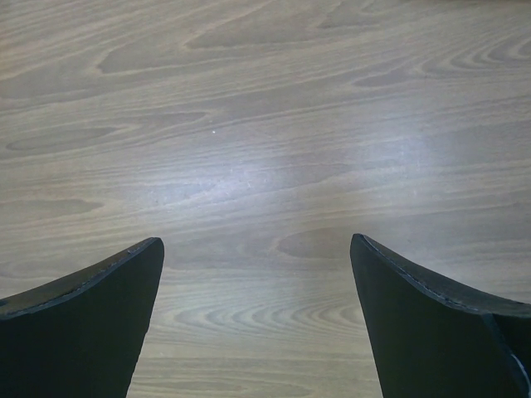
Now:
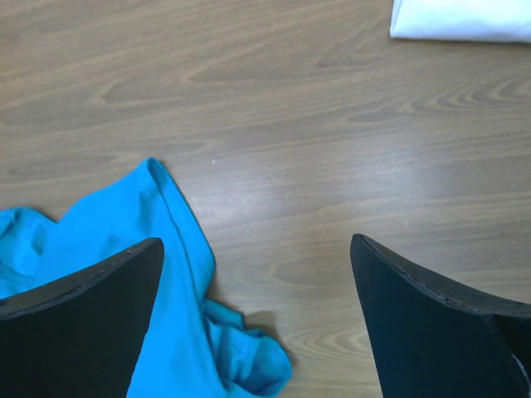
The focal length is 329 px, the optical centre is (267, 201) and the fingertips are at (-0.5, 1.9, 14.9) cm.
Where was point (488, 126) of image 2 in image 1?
[505, 87]
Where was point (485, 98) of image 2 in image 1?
[504, 56]
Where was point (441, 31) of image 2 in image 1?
out of view
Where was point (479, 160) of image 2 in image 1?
[495, 124]
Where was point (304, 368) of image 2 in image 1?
[308, 342]
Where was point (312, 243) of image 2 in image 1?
[316, 215]
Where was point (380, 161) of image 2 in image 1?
[388, 127]
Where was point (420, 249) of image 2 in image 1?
[429, 220]
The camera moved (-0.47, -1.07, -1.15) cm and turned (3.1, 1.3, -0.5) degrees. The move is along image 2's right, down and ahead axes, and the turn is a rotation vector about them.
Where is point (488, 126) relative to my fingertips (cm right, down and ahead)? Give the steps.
In image 1: (505, 87)
Lens distortion: small
With the camera's turn undone = (505, 87) rotated by (-3.1, -1.3, 0.5) degrees = (491, 110)
Shift in y = 110 - 126 = -16 px
Pixels from centre = 110 - 201 = -91 px
Depth = (focal length * move down - pixels from centre * move ahead) / shift = (329 * (-1.07) - (-91) * (-1.15)) / (-16) = (-352.03 - 104.65) / (-16) = -456.68 / (-16) = 28.5 cm
Right of the camera: about 19.4 cm
Down from the camera: about -6.6 cm
From the fingertips = (right, down, depth) - fingertips = (19.4, -6.6, 28.5) - (-0.5, 1.9, 14.9) = (19.9, -8.5, 13.6) cm
If I closed now, would that point be between the fingertips? no
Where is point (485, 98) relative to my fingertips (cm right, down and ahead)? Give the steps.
In image 1: (504, 56)
Lens distortion: small
With the camera's turn undone = (504, 56) rotated by (-3.1, -1.3, 0.5) degrees = (489, 81)
Shift in y = 81 - 98 = -17 px
Pixels from centre = 81 - 201 = -120 px
Depth = (focal length * move down - pixels from centre * move ahead) / shift = (329 * (-1.07) - (-120) * (-1.15)) / (-17) = (-352.03 - 138) / (-17) = -490.03 / (-17) = 28.8 cm
Right of the camera: about 19.4 cm
Down from the camera: about -9.2 cm
From the fingertips = (right, down, depth) - fingertips = (19.4, -9.2, 28.8) - (-0.5, 1.9, 14.9) = (19.9, -11.1, 13.9) cm
If I closed now, would that point be between the fingertips? no
